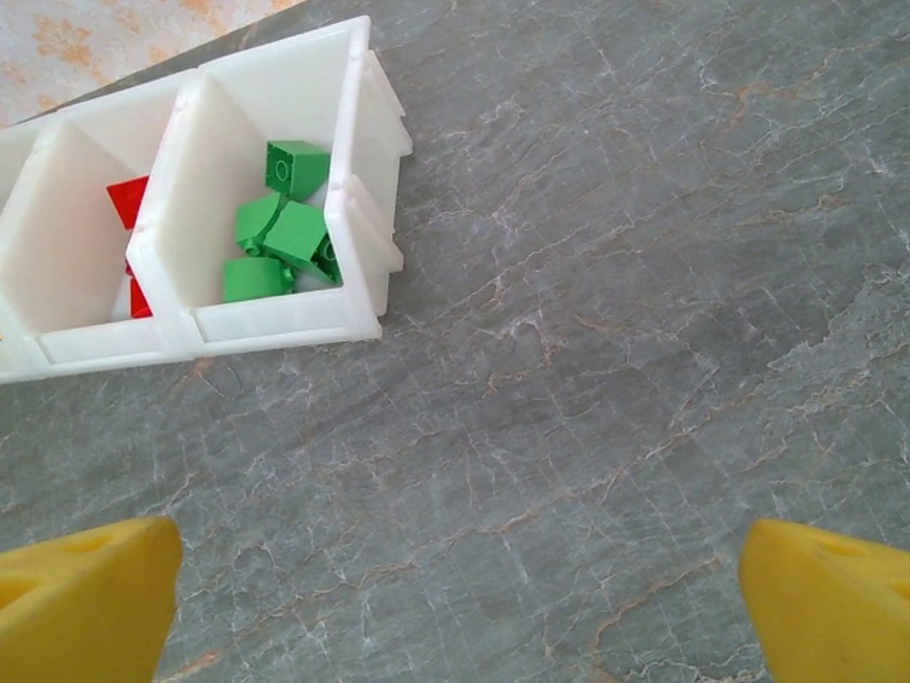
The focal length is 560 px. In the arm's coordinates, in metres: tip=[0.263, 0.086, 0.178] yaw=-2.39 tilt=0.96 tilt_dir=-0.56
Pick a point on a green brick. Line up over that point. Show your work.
Green brick: pixel (299, 231)
Where the gripper would land: (596, 583)
Gap right in the image ≈ -0.146 m
Gap up in the image ≈ 0.188 m
Image right, in the arm's axes = (cos(yaw), sin(yaw)) = (cos(-2.39), sin(-2.39)) = (-0.731, -0.683)
Image up, in the arm's axes = (-sin(yaw), cos(yaw)) = (0.683, -0.731)
Move = gap right · image right + gap up · image up = -0.146 · (-0.731, -0.683) + 0.188 · (0.683, -0.731) = (0.235, -0.038) m
Target = tip + move = (0.263, 0.086) + (0.235, -0.038) = (0.498, 0.048) m
Distance to move = √(0.235² + (-0.038)²) = 0.238 m
Lined up before moving (within 0.02 m)? 0.238 ≥ 0.02, so no
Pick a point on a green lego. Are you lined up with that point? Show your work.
Green lego: pixel (258, 216)
Where the gripper would land: (596, 583)
Gap right in the image ≈ -0.176 m
Gap up in the image ≈ 0.206 m
Image right, in the arm's axes = (cos(yaw), sin(yaw)) = (cos(-2.39), sin(-2.39)) = (-0.731, -0.683)
Image up, in the arm's axes = (-sin(yaw), cos(yaw)) = (0.683, -0.731)
Move = gap right · image right + gap up · image up = -0.176 · (-0.731, -0.683) + 0.206 · (0.683, -0.731) = (0.269, -0.030) m
Target = tip + move = (0.263, 0.086) + (0.269, -0.030) = (0.532, 0.056) m
Distance to move = √(0.269² + (-0.030)²) = 0.271 m
Lined up (within 0.02 m)? 0.271 ≥ 0.02, so no
